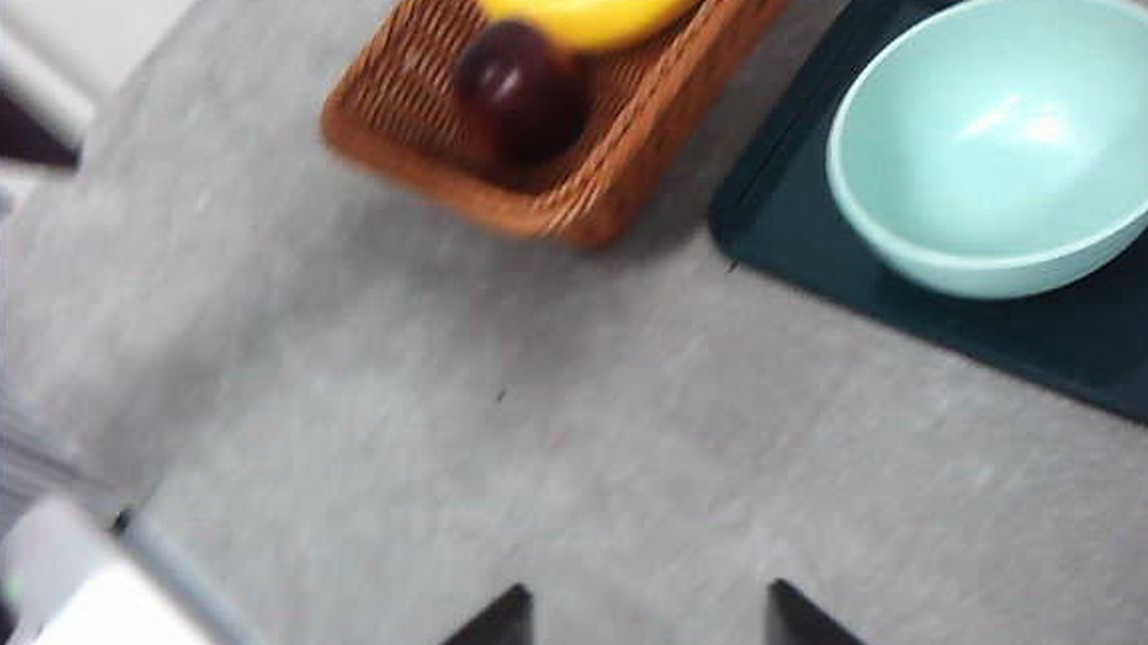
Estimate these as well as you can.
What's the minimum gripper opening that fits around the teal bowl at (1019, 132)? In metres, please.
0.120 metres
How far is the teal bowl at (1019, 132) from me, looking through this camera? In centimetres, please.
36.2 centimetres
